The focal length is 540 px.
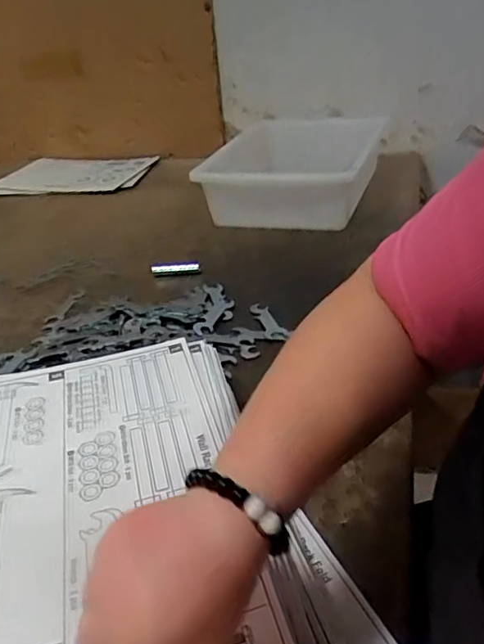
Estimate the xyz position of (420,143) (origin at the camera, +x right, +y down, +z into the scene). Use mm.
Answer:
(418, -418, 1295)

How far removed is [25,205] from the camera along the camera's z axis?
4.165 ft

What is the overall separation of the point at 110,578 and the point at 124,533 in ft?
0.08

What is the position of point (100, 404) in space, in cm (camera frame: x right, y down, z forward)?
(-13.0, 7.6, 49.7)

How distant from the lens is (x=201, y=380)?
52.1 cm

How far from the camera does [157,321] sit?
73.6 cm

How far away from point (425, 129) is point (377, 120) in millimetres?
113

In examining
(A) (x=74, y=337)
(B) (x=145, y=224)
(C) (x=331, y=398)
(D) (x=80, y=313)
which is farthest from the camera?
(B) (x=145, y=224)

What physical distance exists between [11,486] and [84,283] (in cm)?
50.1

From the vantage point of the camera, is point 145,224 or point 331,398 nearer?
point 331,398

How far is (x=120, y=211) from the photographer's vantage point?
1.17 m

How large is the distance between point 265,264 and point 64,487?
55.1 cm

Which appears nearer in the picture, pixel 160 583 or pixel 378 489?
pixel 160 583

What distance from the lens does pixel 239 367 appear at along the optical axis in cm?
65.0

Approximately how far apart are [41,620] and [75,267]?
702 millimetres

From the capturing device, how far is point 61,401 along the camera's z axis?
503mm

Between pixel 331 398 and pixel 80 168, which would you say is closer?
pixel 331 398

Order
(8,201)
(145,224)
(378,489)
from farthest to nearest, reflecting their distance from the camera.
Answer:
(8,201) > (145,224) > (378,489)

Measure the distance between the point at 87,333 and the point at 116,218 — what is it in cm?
50.0

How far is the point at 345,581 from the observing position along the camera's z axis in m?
0.40

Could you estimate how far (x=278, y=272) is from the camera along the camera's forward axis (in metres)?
0.86

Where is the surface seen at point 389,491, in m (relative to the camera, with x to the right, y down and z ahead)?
(0.123, 0.142, 0.453)

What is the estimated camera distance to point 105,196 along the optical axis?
49.30 inches
